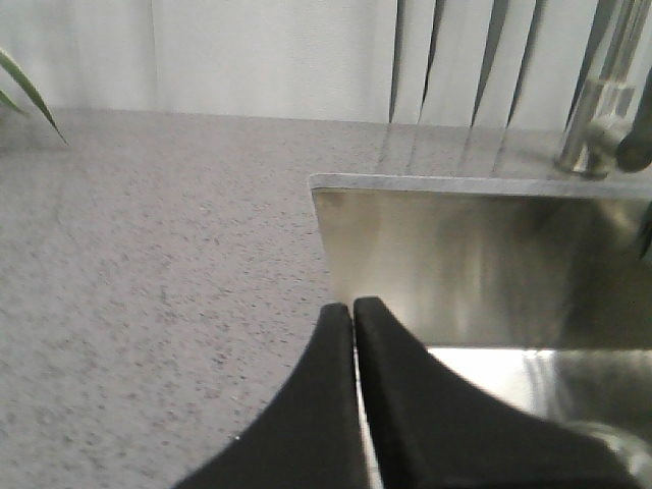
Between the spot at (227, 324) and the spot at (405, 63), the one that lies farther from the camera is the spot at (405, 63).
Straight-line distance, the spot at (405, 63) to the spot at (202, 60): 9.4 in.
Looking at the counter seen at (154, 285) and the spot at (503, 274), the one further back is the spot at (503, 274).
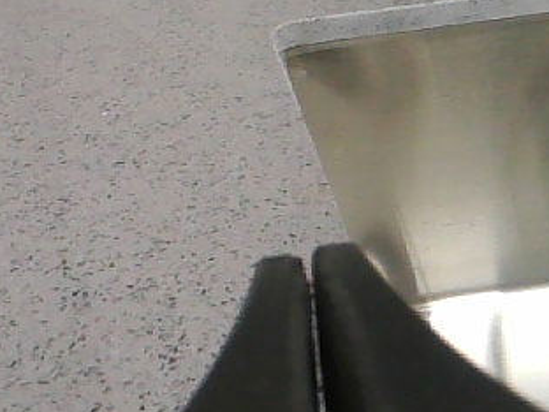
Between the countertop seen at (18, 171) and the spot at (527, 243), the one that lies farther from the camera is the spot at (527, 243).
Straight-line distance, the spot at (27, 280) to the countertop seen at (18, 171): 3.1 in.
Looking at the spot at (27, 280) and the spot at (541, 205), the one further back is the spot at (541, 205).
